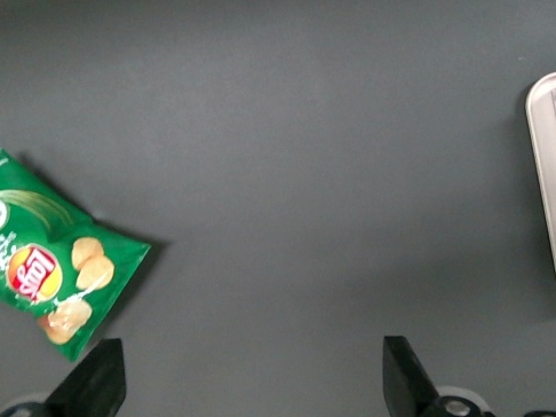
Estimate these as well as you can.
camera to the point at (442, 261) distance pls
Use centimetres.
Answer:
52.0
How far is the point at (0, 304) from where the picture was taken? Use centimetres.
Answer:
55.4
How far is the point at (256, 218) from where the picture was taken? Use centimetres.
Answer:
52.3
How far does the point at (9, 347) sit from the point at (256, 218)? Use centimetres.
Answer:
35.5
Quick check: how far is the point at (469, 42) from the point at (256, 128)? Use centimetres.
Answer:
25.6
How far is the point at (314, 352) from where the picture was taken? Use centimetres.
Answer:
54.3
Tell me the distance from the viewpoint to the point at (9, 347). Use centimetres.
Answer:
56.2
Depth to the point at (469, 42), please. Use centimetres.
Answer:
48.4
